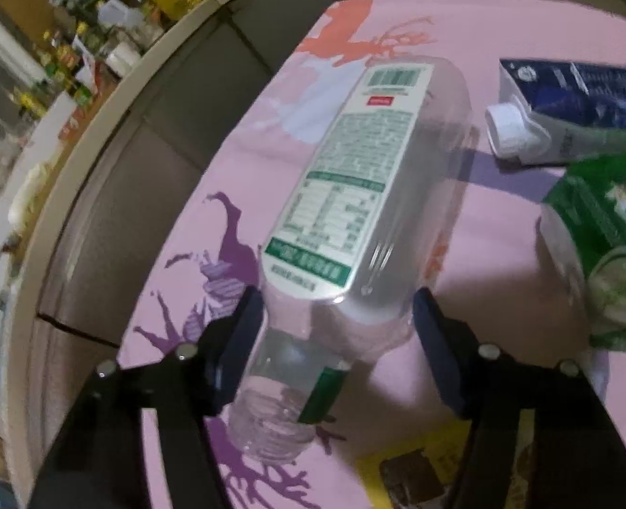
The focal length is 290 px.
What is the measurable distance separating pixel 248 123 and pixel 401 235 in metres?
0.244

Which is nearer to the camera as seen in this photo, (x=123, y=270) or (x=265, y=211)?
(x=265, y=211)

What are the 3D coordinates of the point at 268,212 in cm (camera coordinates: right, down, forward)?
(-3.3, -3.1, 21.2)

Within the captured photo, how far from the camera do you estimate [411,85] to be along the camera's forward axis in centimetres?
10.7

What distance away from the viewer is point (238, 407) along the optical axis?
111 mm

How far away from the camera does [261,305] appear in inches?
4.51

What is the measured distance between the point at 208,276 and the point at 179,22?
0.584 m

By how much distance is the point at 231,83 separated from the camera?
59.1 cm

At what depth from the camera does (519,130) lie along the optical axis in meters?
0.102

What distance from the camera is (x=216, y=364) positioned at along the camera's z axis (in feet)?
0.252

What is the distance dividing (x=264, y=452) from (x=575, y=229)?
14.5 centimetres

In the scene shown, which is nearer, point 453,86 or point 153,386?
point 153,386

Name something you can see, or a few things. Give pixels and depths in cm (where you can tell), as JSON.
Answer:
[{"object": "clear plastic bottle", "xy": [371, 205]}, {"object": "pink tablecloth", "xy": [499, 219], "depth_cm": 12.9}, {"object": "yellow wrapper", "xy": [418, 475]}]

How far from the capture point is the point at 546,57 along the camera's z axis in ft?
0.450

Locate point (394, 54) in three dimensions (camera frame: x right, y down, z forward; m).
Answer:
(0.073, -0.181, 0.216)

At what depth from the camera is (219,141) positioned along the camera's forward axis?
0.587 m

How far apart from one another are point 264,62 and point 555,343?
0.840m

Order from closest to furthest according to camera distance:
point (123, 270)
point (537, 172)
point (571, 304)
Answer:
1. point (571, 304)
2. point (537, 172)
3. point (123, 270)
